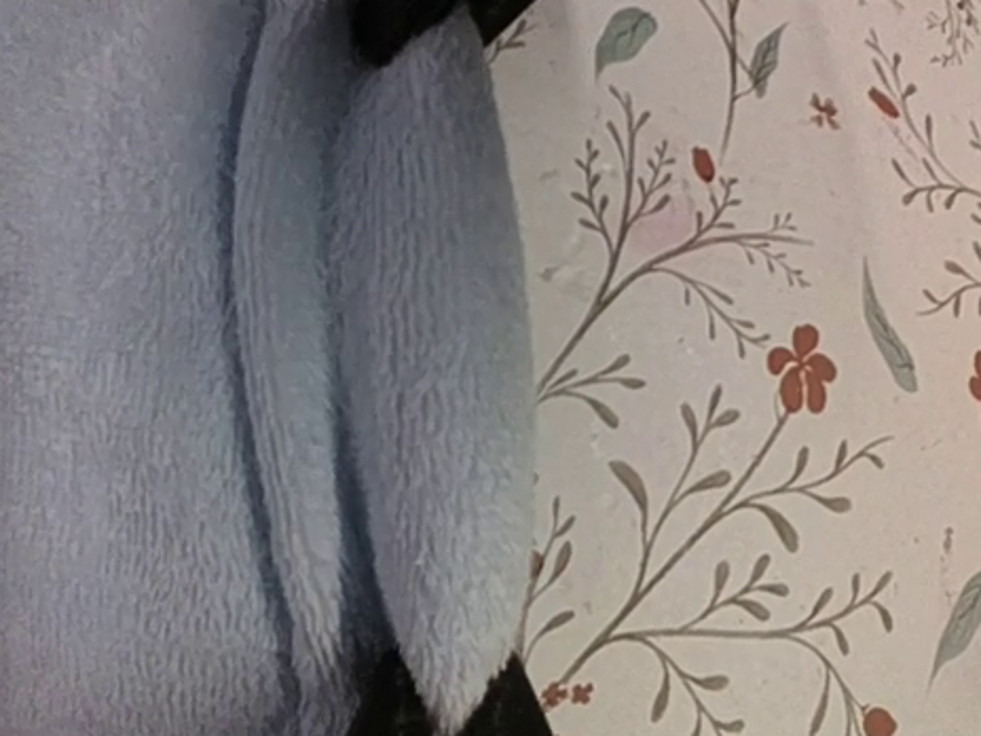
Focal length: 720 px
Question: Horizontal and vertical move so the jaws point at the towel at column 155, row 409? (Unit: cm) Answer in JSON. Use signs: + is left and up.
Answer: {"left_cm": 4.6, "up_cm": 2.8}

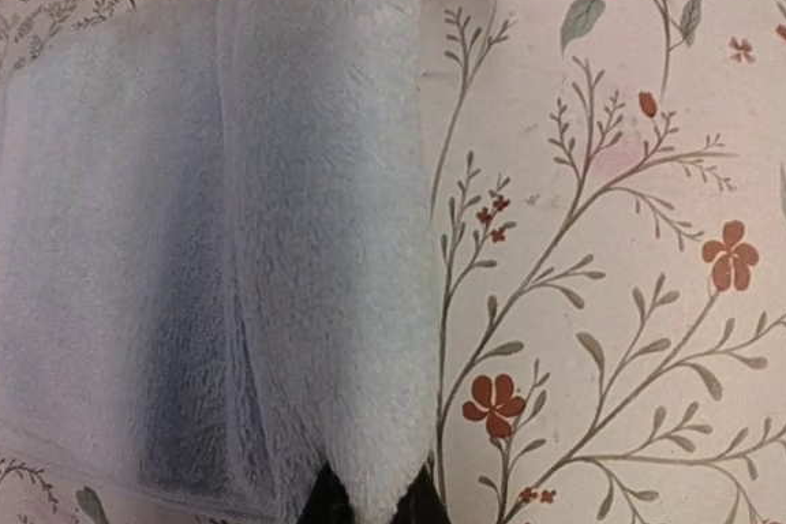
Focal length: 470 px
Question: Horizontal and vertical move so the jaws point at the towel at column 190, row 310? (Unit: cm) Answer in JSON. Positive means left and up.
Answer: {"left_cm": 5.0, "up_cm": 2.0}

